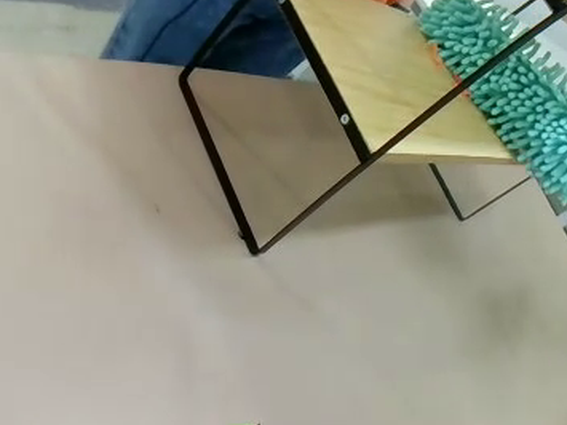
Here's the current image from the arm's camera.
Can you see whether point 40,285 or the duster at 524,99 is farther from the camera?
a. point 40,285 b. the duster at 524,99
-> b.
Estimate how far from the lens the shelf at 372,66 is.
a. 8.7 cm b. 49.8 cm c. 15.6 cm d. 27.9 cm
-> b.
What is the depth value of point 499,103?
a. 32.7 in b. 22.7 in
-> b.
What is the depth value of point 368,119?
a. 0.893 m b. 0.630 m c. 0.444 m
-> c.
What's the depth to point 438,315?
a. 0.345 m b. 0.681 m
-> b.
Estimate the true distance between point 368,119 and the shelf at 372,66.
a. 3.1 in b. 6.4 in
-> a.
